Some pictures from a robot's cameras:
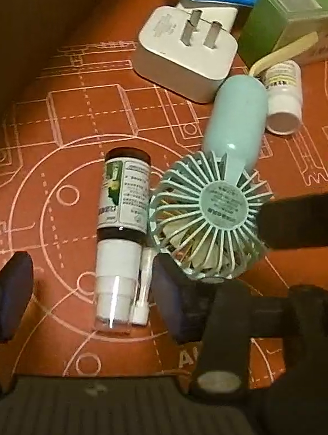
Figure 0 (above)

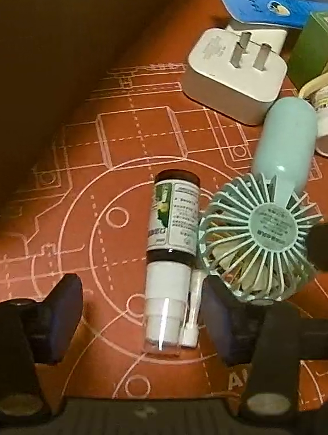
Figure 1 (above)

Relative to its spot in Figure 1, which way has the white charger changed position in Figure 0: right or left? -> Left
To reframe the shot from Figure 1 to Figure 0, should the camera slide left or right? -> Right
